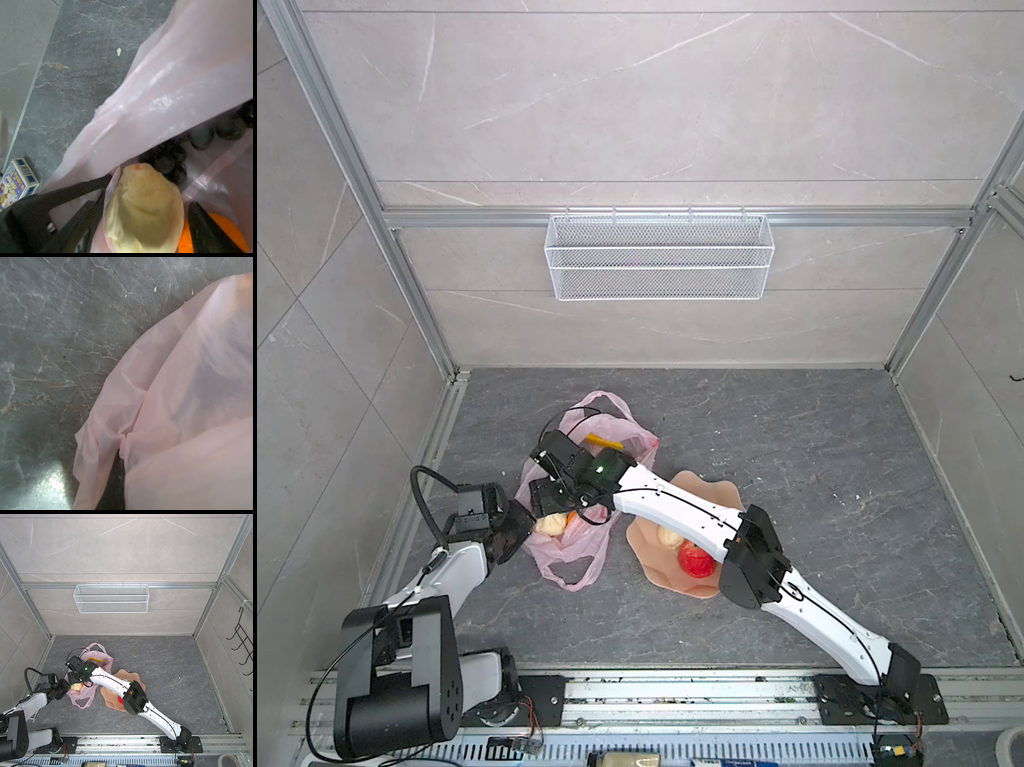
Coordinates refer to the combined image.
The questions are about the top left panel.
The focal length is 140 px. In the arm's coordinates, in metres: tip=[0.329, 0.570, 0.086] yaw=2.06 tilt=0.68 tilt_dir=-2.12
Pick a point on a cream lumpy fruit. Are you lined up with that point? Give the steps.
Cream lumpy fruit: pixel (145, 207)
Where the gripper would land, going straight down: (145, 202)
Error right in the image ≈ 0.000 m
Error up in the image ≈ -0.004 m
Image right, in the arm's axes = (cos(yaw), sin(yaw)) = (cos(2.06), sin(2.06)) = (-0.470, 0.883)
Image up, in the arm's axes = (-sin(yaw), cos(yaw)) = (-0.883, -0.470)
Move = error right * image right + error up * image up = 0.000 * (-0.470, 0.883) + (-0.004) * (-0.883, -0.470) = (0.004, 0.002) m
Target = tip + move = (0.329, 0.570) + (0.004, 0.002) = (0.333, 0.572) m
Distance to move = sqrt(0.004^2 + 0.002^2) = 0.004 m
Lined up (within 0.02 m)? 0.004 < 0.02, so yes
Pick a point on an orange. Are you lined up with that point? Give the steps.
Orange: pixel (230, 228)
Where the gripper would land, going straight down: (145, 202)
Error right in the image ≈ 0.059 m
Error up in the image ≈ -0.028 m
Image right, in the arm's axes = (cos(yaw), sin(yaw)) = (cos(2.06), sin(2.06)) = (-0.470, 0.883)
Image up, in the arm's axes = (-sin(yaw), cos(yaw)) = (-0.883, -0.470)
Move = error right * image right + error up * image up = 0.059 * (-0.470, 0.883) + (-0.028) * (-0.883, -0.470) = (-0.003, 0.065) m
Target = tip + move = (0.329, 0.570) + (-0.003, 0.065) = (0.326, 0.635) m
Distance to move = sqrt((-0.003)^2 + 0.065^2) = 0.065 m
Lined up (within 0.02 m)? 0.065 >= 0.02, so no
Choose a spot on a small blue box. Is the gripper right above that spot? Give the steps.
Small blue box: pixel (16, 183)
Where the gripper would land, going straight down: (145, 202)
Error right in the image ≈ -0.241 m
Error up in the image ≈ -0.020 m, ignoring height (the point only appears above the landing spot because of the viewpoint)
Image right, in the arm's axes = (cos(yaw), sin(yaw)) = (cos(2.06), sin(2.06)) = (-0.470, 0.883)
Image up, in the arm's axes = (-sin(yaw), cos(yaw)) = (-0.883, -0.470)
Move = error right * image right + error up * image up = -0.241 * (-0.470, 0.883) + (-0.020) * (-0.883, -0.470) = (0.131, -0.203) m
Target = tip + move = (0.329, 0.570) + (0.131, -0.203) = (0.460, 0.367) m
Distance to move = sqrt(0.131^2 + (-0.203)^2) = 0.242 m
Lined up (within 0.02 m)? 0.242 >= 0.02, so no
